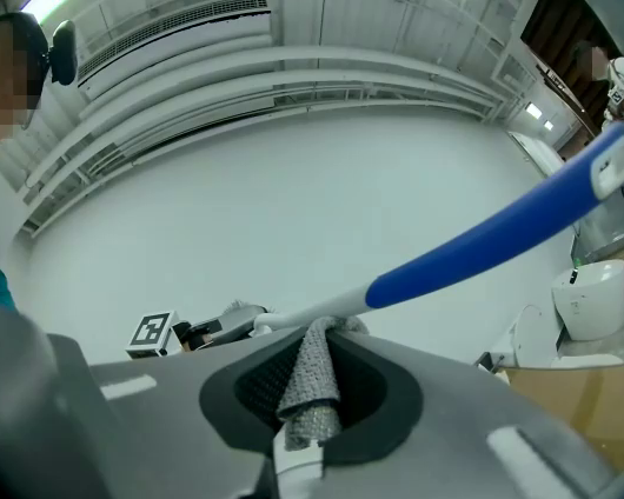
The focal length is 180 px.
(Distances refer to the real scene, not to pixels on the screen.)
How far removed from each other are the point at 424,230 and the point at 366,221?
1.077 ft

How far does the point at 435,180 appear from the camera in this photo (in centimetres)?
97.9

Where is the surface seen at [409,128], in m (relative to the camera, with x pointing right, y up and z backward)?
(0.816, 1.020, -1.196)

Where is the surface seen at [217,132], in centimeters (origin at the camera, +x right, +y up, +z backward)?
(-65.0, 77.8, -98.9)

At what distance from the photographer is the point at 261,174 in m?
0.939

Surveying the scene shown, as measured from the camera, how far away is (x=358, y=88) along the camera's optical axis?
106.1 cm

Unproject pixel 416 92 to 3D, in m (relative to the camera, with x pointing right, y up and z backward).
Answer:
(0.946, 1.443, -1.134)

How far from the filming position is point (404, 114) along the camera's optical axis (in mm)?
1285

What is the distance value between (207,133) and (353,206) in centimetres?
107.8

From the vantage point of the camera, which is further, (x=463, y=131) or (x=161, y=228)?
(x=463, y=131)

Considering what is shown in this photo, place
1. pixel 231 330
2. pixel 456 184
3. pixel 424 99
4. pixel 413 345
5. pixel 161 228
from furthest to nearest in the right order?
pixel 424 99
pixel 456 184
pixel 161 228
pixel 413 345
pixel 231 330

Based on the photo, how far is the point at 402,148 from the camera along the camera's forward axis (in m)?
1.079

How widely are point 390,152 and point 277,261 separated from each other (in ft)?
3.391

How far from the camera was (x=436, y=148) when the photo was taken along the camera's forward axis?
1115mm

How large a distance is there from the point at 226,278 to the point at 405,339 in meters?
0.794

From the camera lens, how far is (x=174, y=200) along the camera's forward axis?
0.866 m

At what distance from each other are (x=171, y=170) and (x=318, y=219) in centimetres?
105.2

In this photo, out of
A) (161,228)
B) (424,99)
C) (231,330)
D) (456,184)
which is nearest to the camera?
(231,330)

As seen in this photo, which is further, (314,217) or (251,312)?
(314,217)

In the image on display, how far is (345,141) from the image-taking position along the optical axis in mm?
1072

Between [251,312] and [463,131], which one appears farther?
[463,131]

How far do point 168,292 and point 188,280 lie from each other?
0.387ft

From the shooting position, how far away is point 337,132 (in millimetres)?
1112
